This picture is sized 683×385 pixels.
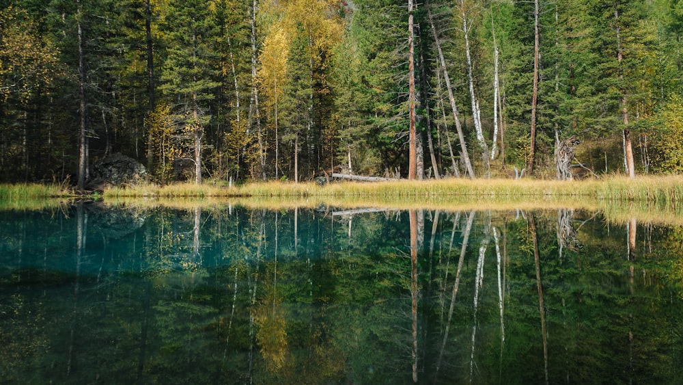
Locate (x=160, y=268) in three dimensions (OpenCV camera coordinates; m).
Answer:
(-2.51, 1.05, 5.45)

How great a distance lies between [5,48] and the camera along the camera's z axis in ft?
54.8

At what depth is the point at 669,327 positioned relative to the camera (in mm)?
3012

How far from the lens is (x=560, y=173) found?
807 inches

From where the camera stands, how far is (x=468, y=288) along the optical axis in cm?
427

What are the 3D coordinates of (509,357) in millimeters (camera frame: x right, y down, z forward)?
(1126, 1110, 2631)

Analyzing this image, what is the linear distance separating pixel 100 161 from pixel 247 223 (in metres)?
19.4

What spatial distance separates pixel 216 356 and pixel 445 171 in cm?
2640

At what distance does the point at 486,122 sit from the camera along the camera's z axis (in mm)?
37969

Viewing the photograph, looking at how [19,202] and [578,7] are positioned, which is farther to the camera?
[578,7]

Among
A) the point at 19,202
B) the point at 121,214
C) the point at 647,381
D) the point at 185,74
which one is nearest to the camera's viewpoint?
the point at 647,381

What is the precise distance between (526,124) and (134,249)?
26.8m

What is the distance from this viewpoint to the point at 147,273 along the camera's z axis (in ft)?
16.9

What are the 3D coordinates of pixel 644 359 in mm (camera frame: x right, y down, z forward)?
(1932, 1063, 2500)

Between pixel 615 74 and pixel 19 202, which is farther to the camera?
pixel 615 74

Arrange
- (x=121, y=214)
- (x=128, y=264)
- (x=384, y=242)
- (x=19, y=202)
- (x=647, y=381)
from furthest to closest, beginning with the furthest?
(x=19, y=202), (x=121, y=214), (x=384, y=242), (x=128, y=264), (x=647, y=381)

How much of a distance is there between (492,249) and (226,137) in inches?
941

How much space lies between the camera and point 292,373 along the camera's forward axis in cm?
244

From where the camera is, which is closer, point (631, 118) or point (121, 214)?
point (121, 214)

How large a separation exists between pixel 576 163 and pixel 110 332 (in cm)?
3236

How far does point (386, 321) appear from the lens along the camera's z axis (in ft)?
10.8

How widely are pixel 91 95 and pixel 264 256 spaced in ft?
78.4

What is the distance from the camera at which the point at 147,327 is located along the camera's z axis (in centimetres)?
310
